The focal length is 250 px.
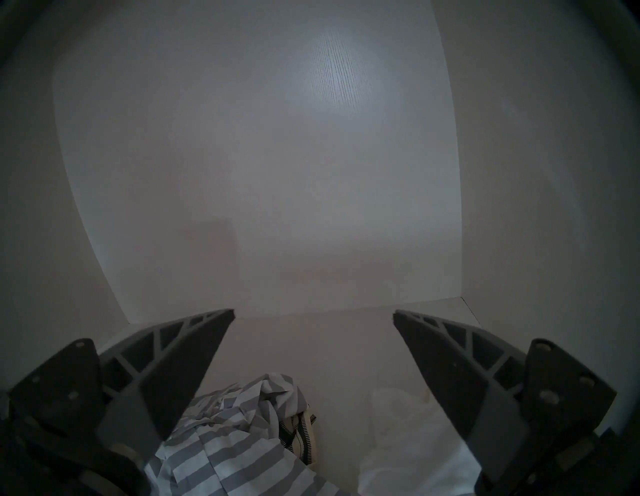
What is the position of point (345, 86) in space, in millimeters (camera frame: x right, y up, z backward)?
(50, 268, -395)

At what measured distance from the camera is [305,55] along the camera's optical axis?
0.384m

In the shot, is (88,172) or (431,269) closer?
(431,269)

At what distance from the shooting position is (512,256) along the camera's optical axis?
0.967 ft

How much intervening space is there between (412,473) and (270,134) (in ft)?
1.704

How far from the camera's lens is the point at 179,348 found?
7.1 centimetres

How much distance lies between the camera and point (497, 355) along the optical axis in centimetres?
6.5

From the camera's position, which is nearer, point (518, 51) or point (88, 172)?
point (518, 51)

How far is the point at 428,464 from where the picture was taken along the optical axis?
18.9 cm

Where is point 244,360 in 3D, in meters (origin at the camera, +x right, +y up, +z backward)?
(-0.143, -0.231, -0.465)

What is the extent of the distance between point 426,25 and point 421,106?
0.139 meters

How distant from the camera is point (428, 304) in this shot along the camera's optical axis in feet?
1.639

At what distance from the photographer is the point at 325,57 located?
0.381 meters

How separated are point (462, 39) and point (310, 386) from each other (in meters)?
0.576

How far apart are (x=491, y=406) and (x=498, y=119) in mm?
347

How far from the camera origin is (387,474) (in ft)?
0.603

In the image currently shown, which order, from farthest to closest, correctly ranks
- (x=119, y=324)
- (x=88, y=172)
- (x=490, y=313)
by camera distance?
(x=119, y=324) → (x=88, y=172) → (x=490, y=313)

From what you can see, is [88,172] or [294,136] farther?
[88,172]

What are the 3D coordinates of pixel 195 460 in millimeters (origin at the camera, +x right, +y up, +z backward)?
(-122, -219, -200)

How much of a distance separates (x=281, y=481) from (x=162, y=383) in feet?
0.763

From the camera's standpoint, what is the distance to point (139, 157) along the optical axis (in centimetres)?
49.6

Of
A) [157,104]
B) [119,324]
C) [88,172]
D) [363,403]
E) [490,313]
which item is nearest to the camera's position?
[363,403]

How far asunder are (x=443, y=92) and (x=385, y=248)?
0.977ft
